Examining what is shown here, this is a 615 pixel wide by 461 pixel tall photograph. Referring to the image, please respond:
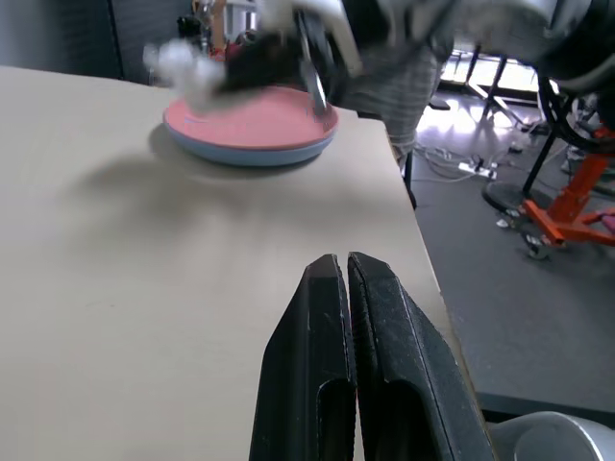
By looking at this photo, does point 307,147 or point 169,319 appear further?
point 307,147

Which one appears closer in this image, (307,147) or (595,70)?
(595,70)

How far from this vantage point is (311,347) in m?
0.061

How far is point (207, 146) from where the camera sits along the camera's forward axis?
36.1 centimetres

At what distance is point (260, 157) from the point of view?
36.4 centimetres

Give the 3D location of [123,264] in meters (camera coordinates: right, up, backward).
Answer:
(-0.122, -0.022, -0.250)

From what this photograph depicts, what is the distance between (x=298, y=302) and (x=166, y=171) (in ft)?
1.045

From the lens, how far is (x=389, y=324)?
68 millimetres

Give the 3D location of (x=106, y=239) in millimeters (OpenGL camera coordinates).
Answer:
(-143, -6, -268)

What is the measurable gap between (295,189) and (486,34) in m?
0.195

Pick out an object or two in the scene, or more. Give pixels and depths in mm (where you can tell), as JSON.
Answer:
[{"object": "light blue plate", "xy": [241, 155], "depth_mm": 360}, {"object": "pink plate", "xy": [260, 119]}]

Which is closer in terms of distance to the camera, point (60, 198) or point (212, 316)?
point (212, 316)

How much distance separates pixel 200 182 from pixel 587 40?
0.316 meters

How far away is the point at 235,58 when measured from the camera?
26.0 cm

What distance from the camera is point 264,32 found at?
249 millimetres

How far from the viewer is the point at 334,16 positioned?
8.93 inches

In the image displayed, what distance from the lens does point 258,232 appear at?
0.965 ft

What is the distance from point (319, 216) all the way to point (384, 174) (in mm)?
121
